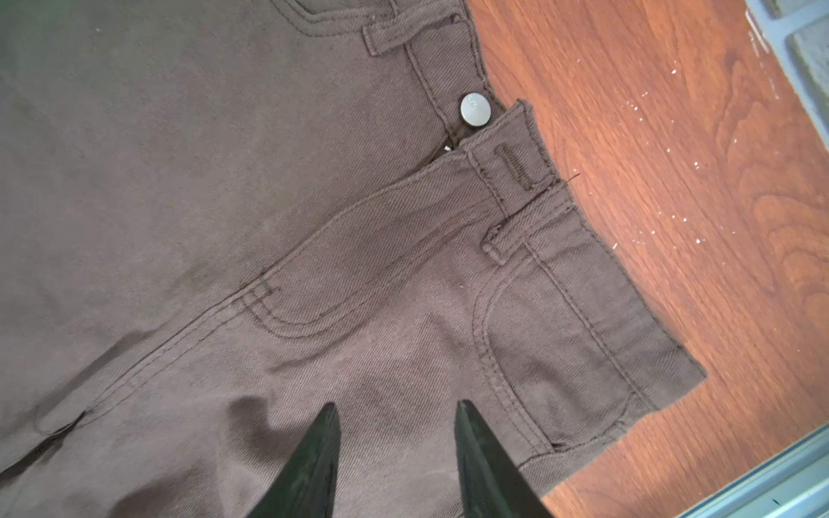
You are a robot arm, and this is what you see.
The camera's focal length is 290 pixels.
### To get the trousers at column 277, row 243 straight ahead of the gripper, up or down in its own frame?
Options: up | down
up

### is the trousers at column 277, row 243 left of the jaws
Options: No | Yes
Yes

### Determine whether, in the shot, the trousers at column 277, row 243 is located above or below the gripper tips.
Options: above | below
above

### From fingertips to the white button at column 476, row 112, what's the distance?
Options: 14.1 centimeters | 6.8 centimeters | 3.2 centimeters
14.1 centimeters

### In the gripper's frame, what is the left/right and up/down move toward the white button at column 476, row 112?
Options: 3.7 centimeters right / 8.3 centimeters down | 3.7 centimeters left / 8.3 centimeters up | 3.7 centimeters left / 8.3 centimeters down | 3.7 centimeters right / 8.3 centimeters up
3.7 centimeters right / 8.3 centimeters up

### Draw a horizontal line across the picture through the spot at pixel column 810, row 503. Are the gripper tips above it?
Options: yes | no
yes

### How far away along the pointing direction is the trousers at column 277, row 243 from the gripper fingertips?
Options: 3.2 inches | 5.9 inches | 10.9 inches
3.2 inches

